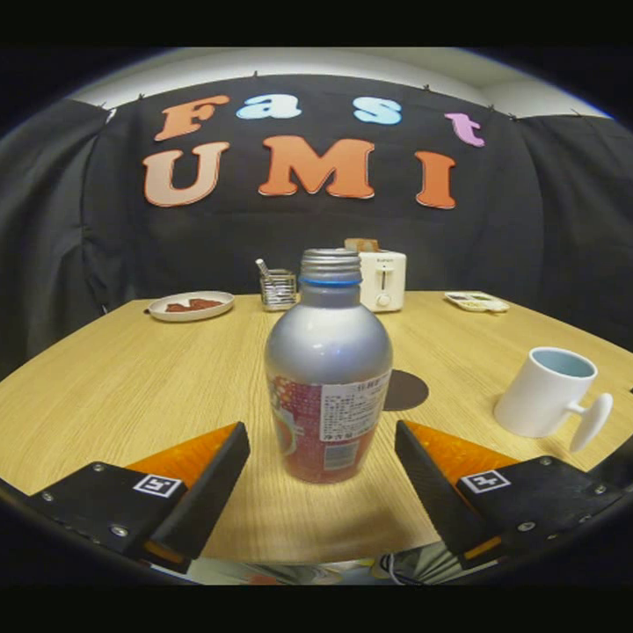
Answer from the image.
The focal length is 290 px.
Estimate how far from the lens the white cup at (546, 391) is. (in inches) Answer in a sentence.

From the lens, the white cup at (546, 391) is about 5.9 inches away.

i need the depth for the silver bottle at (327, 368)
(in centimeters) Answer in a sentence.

The range from the camera to the silver bottle at (327, 368) is 11.9 centimeters.

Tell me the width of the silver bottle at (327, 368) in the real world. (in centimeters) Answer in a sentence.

A grasp on the silver bottle at (327, 368) requires a jaw opening of about 5.8 centimeters.

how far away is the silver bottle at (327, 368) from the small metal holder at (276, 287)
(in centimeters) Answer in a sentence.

In the real scene, the small metal holder at (276, 287) and the silver bottle at (327, 368) are separated by 46.9 centimeters, point to point.

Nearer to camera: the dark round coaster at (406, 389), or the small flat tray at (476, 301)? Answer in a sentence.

Of the dark round coaster at (406, 389) and the small flat tray at (476, 301), the lower depth value goes to the dark round coaster.

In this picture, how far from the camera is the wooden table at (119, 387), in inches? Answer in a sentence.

Along the camera's viewing axis, the wooden table at (119, 387) is 10.7 inches out.

